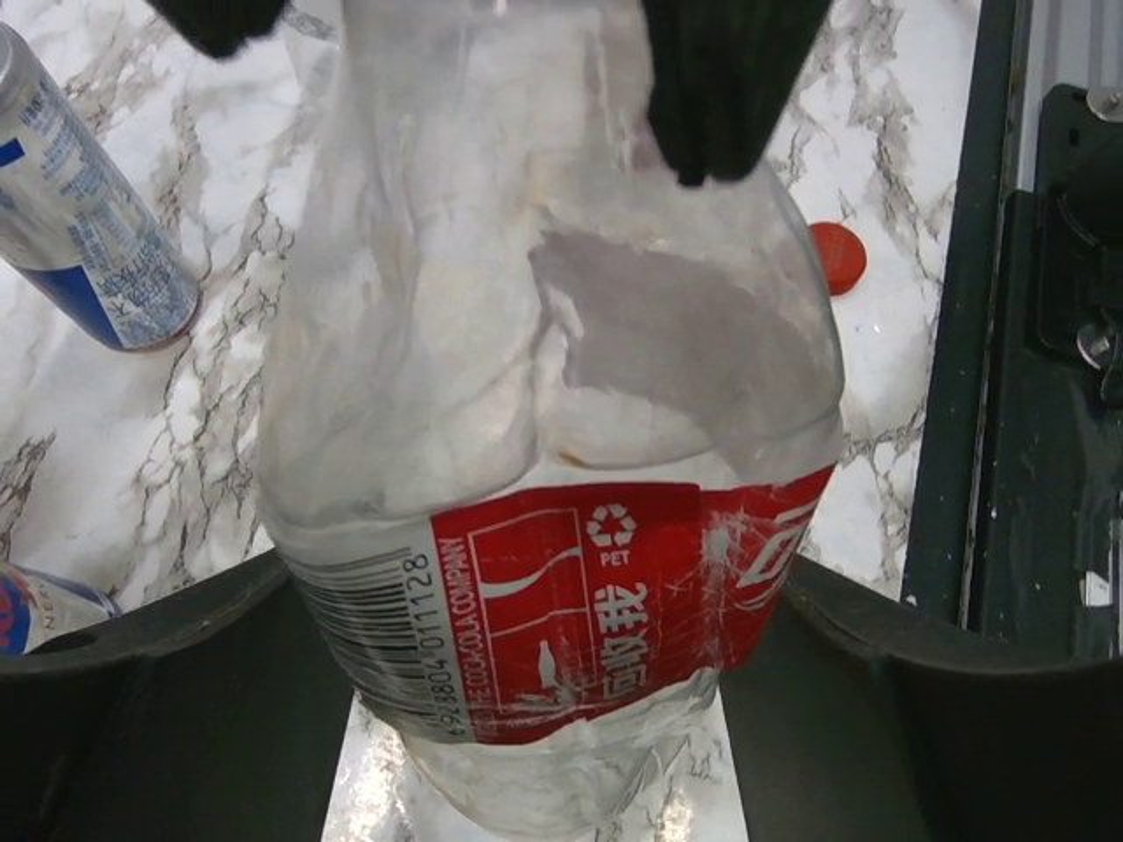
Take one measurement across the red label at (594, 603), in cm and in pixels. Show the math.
True span ≈ 3.5 cm
Edges: (453, 629), (785, 570)
Span in the image = √((785 − 453)² + (629 − 570)²) = 337 px
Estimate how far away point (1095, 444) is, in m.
0.344
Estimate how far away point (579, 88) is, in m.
0.059
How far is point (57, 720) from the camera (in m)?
0.057
